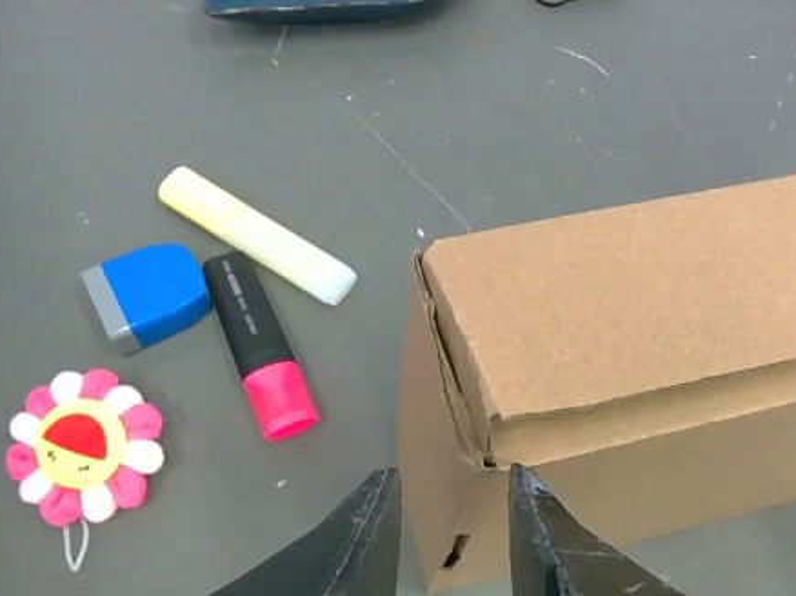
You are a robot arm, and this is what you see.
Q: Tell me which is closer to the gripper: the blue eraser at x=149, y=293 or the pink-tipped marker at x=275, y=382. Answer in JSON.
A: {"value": "pink-tipped marker"}
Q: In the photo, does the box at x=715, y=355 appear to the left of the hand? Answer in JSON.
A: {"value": false}
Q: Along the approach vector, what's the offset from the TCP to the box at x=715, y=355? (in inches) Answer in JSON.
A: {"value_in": 1.3}
